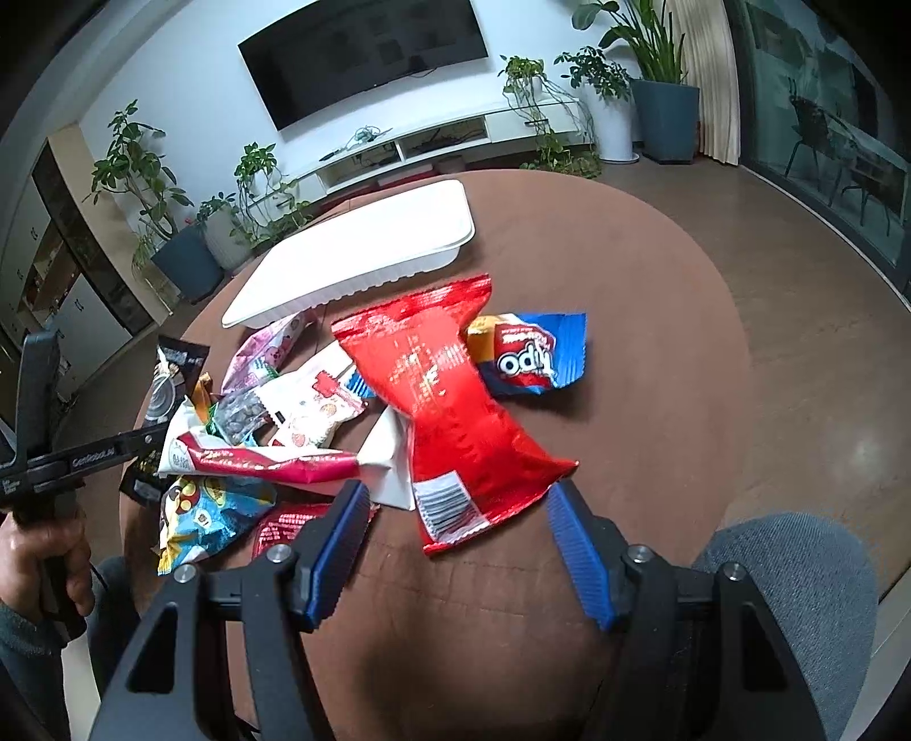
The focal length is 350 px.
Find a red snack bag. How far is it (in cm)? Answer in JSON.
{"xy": [479, 469], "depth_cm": 13.5}
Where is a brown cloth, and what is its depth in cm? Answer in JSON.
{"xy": [472, 642], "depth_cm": 11.9}
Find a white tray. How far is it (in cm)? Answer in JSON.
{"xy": [403, 235], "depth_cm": 36.3}
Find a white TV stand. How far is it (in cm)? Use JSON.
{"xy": [438, 137], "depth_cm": 160.9}
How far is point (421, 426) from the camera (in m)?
0.132
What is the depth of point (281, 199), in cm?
163.3
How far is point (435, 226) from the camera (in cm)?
34.3
